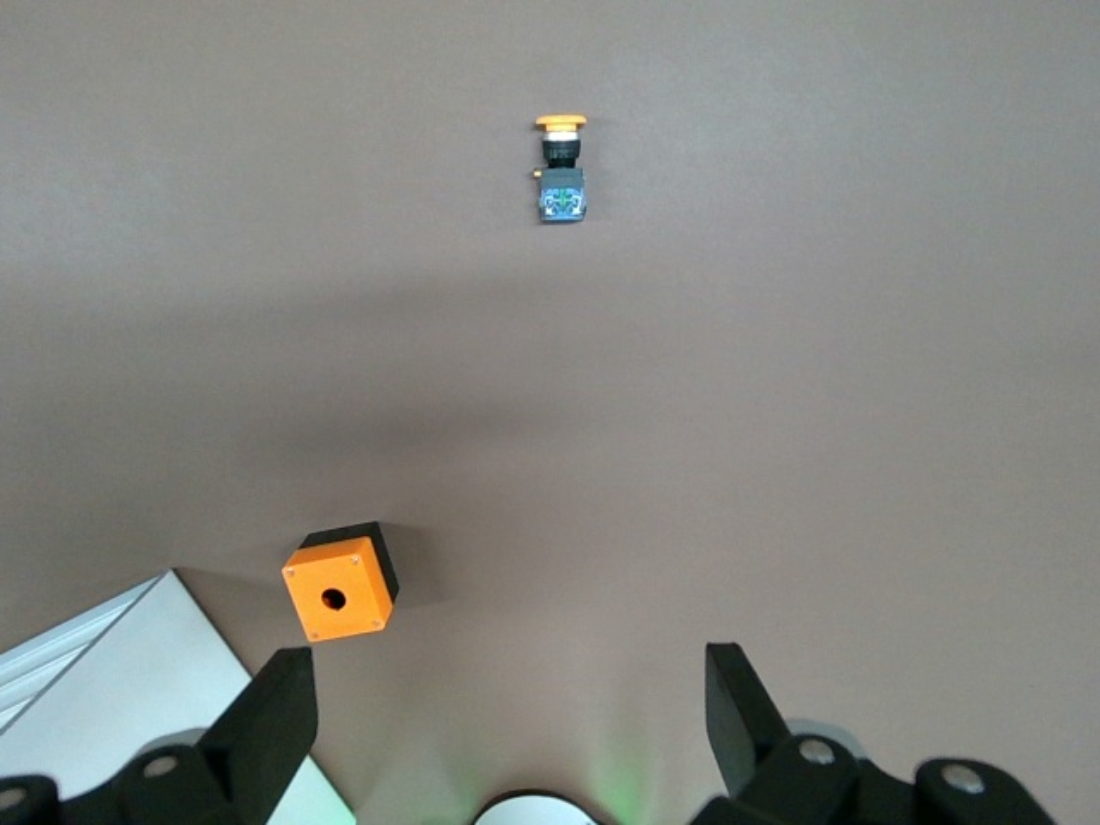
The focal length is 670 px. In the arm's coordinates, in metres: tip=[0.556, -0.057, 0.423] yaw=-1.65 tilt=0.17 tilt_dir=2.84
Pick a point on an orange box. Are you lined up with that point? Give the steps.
Orange box: pixel (341, 580)
Where the gripper would land: (555, 345)
Gap right in the picture ≈ -0.184 m
Gap up in the picture ≈ -0.192 m
Picture right, in the arm's axes = (cos(yaw), sin(yaw)) = (cos(-1.65), sin(-1.65)) = (-0.079, -0.997)
Picture up, in the arm's axes = (-sin(yaw), cos(yaw)) = (0.997, -0.079)
Move = gap right · picture right + gap up · picture up = -0.184 · (-0.079, -0.997) + (-0.192) · (0.997, -0.079) = (-0.177, 0.199) m
New position = tip + move = (0.556, -0.057) + (-0.177, 0.199) = (0.379, 0.142) m
Distance to move = √((-0.177)² + 0.199²) = 0.266 m
Lined up (within 0.02 m)? 0.266 ≥ 0.02, so no
